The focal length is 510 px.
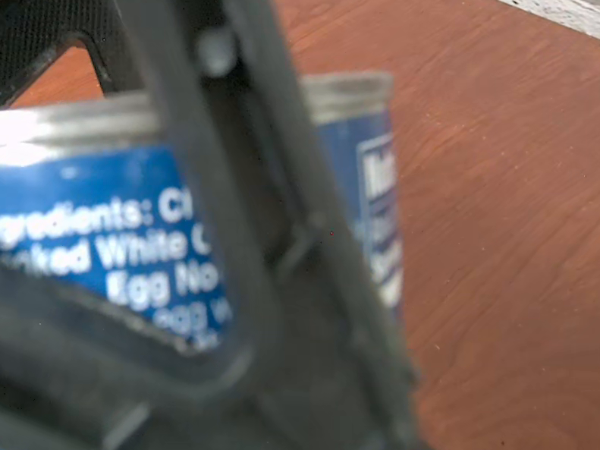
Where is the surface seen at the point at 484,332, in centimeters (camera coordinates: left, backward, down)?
(-9.3, -33.8, 5.3)

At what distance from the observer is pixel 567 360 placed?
1.096ft

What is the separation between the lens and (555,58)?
1.619ft

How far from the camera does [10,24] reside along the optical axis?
10.4cm

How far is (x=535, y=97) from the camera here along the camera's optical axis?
46.4cm

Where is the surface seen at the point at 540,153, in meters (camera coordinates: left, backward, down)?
(-0.157, -0.426, -0.051)

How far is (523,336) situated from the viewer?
1.113 feet

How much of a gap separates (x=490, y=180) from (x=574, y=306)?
9.1 cm

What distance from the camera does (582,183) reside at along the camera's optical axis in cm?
41.1

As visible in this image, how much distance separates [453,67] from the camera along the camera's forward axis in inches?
19.06

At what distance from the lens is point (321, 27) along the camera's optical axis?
20.55 inches

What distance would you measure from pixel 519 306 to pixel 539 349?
2.4 cm

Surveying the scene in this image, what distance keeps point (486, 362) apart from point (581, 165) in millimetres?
167

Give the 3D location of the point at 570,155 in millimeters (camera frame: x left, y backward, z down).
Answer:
(-175, -426, -49)

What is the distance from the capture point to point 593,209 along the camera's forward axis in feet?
1.306
